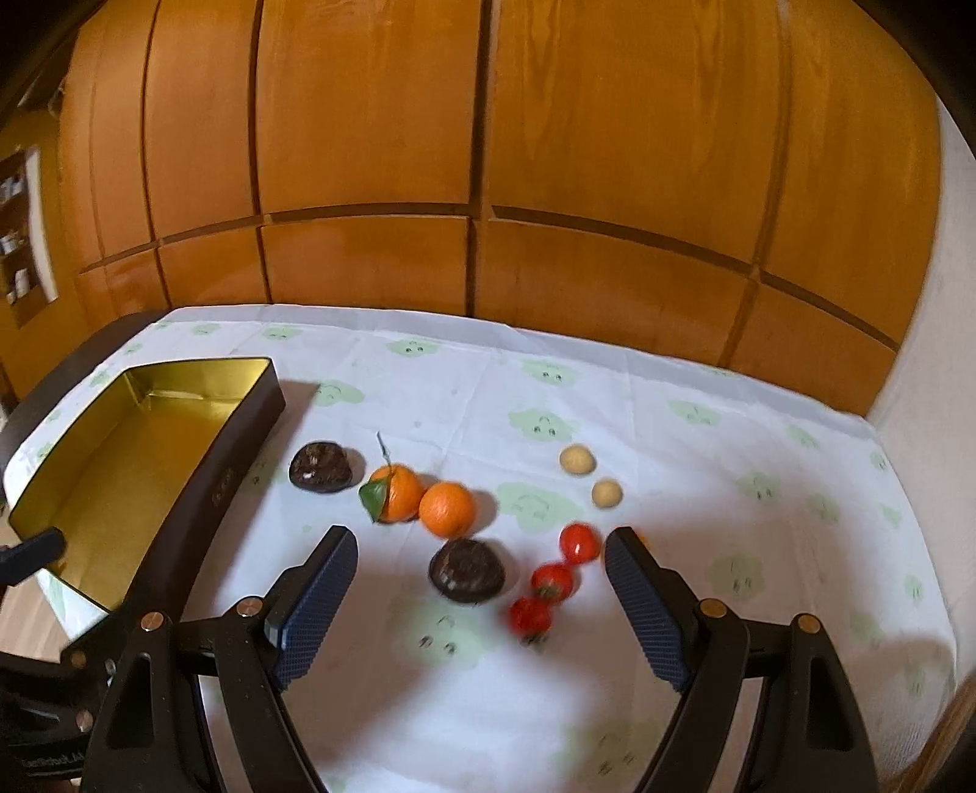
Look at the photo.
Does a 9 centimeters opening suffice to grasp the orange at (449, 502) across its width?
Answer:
yes
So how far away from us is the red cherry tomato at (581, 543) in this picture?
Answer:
about 23.6 centimeters
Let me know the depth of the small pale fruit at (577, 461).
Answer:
about 30.3 centimeters
